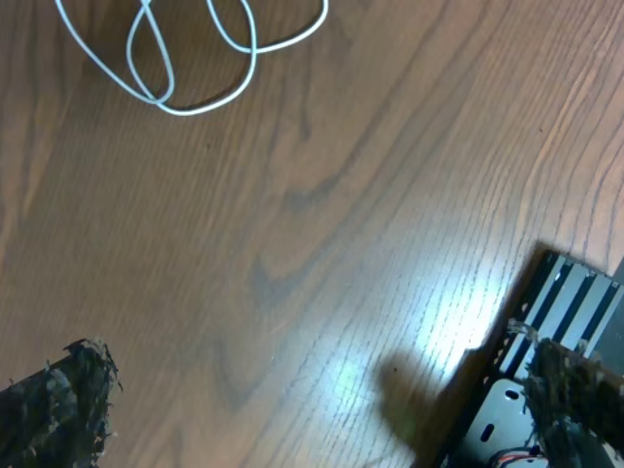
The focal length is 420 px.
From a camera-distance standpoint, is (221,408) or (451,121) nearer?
(451,121)

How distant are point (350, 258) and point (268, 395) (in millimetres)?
134

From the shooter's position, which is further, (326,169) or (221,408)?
(221,408)

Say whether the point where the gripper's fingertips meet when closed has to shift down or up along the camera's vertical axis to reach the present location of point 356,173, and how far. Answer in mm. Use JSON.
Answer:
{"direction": "up", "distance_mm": 82}

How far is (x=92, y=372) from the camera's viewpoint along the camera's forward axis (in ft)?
0.298

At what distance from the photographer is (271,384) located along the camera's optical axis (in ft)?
1.149

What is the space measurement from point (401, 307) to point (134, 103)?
26.5 cm

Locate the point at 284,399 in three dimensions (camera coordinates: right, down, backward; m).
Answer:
(-0.023, 0.138, -0.352)

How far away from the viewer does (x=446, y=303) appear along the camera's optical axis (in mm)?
344

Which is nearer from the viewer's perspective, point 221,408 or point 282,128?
point 282,128

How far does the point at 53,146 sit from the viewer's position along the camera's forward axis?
327mm

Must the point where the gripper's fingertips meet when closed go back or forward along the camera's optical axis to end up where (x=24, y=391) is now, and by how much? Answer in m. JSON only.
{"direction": "back", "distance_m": 0.023}

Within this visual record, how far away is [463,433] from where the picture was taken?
0.335 metres

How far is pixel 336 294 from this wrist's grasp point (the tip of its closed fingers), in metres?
0.249

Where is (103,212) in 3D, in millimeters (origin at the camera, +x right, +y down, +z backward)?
(-166, -17, -333)

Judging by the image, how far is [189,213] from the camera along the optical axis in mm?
334

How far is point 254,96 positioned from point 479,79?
174mm

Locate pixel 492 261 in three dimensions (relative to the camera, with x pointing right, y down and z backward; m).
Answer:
(0.145, 0.022, -0.341)

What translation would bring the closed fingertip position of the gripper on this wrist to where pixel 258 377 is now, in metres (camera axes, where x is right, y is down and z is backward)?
(-0.044, 0.085, -0.255)

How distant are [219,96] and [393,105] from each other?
0.135 metres

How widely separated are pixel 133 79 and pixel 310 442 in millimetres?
327

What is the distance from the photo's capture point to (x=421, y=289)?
0.343 meters

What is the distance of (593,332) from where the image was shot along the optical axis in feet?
1.111

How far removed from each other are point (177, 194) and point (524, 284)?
0.288 metres

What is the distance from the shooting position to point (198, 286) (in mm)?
341
